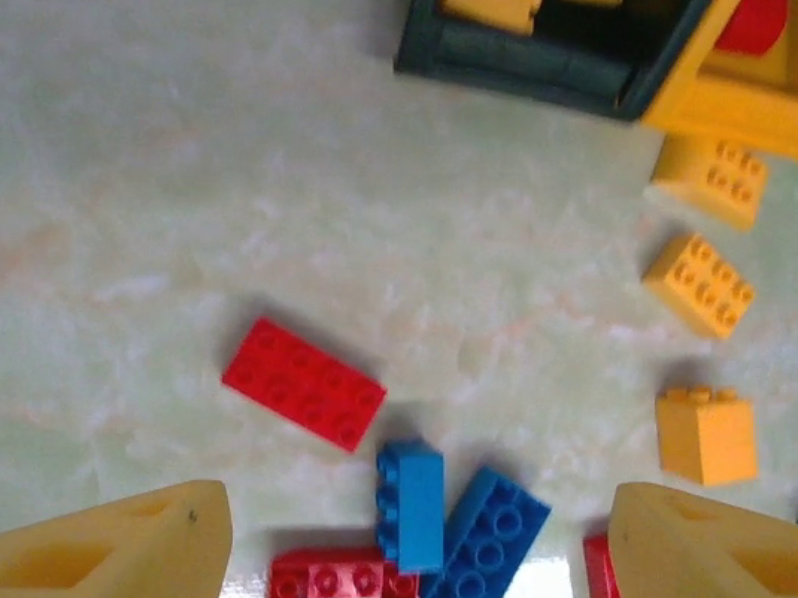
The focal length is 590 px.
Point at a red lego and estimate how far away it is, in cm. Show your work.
Position in the image: (279, 370)
Edge pixels: (241, 348), (370, 422)
Size in the image = sqrt((370 - 241)^2 + (422 - 348)^2) = 149 px
Actual size: about 6.2 cm
Depth = focal length * actual size / size in the image = 590 * 6.2 / 149 = 24.6 cm
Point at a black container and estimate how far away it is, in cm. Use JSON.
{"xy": [597, 60], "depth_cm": 25.7}
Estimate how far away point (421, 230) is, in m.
0.280
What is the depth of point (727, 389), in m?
0.292
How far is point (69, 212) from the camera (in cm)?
24.3
